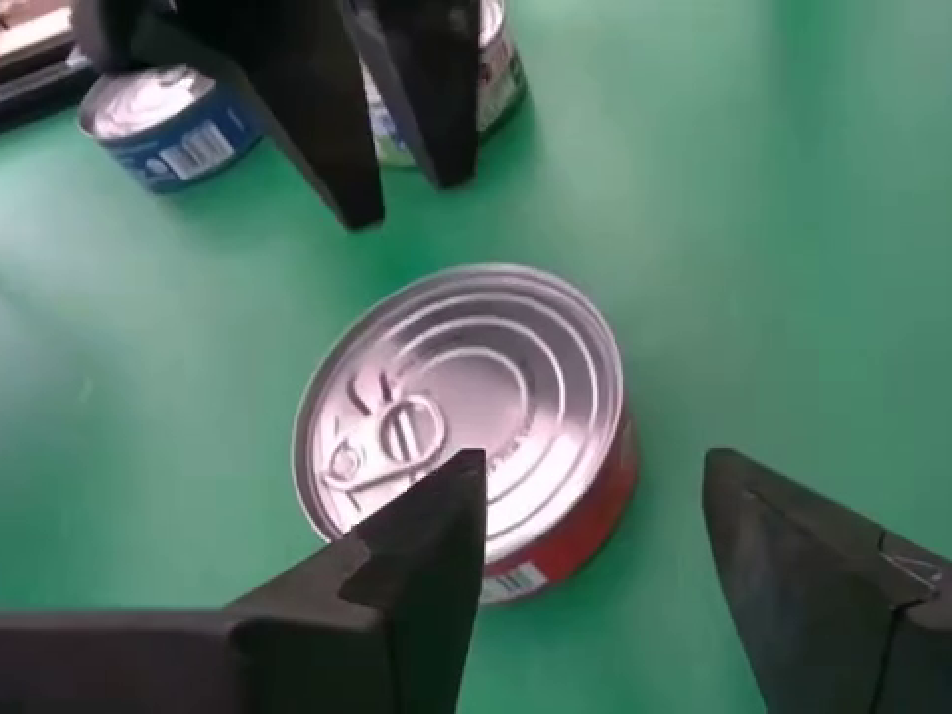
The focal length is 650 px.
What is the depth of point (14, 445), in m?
0.239
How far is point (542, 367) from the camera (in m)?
0.151
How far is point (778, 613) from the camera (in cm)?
8.0
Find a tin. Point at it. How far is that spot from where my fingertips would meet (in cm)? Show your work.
Where the fingertips would meet: at (598, 475), depth ~ 11.0 cm
Tin: at (471, 427), depth ~ 15.0 cm
Forward = object depth - fingertip depth = 15.0 - 11.0 = 4.0 cm
Right of the fingertips ~ -2.6 cm
Down from the fingertips ~ -0.4 cm
Straight-line distance = sqrt(forward**2 + right**2 + down**2) = sqrt(4.0**2 + (-2.6)**2 + (-0.4)**2) = 4.8 cm
